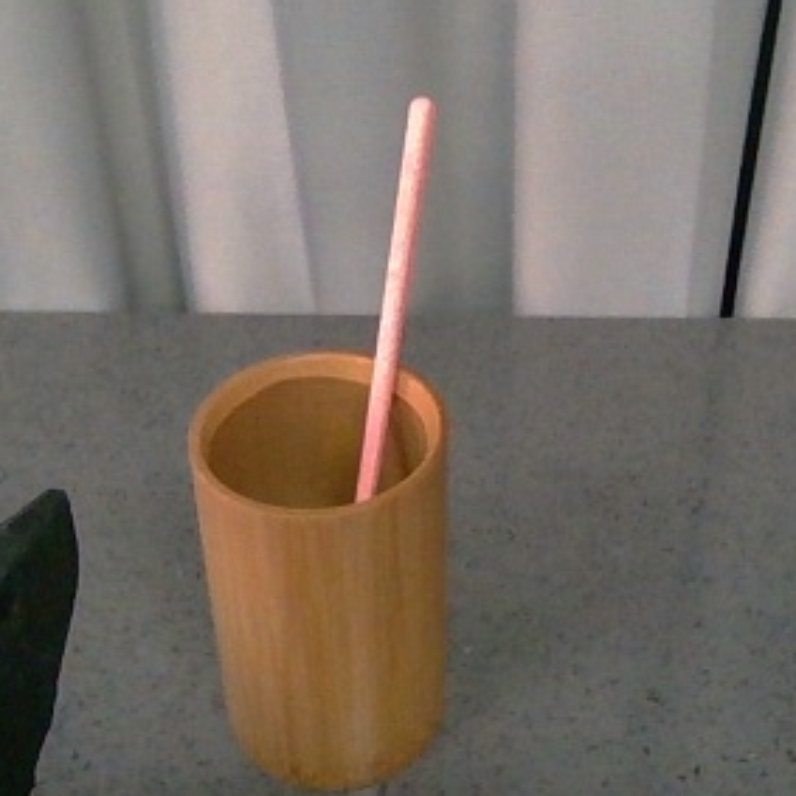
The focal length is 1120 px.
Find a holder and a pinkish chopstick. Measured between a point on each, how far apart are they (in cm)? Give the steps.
Holder: pixel (324, 569), depth ≈ 32.7 cm
Pinkish chopstick: pixel (398, 296), depth ≈ 36.9 cm
Gap in the image plane ≈ 8.1 cm
Depth gap = 36.9 - 32.7 = 4.2 cm
Distance = sqrt(gap in the image plane^2 + depth gap^2) = sqrt(8.1^2 + 4.2^2) = 9.1 cm
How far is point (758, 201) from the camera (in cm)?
62.9
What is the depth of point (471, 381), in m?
0.60
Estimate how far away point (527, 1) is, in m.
0.56
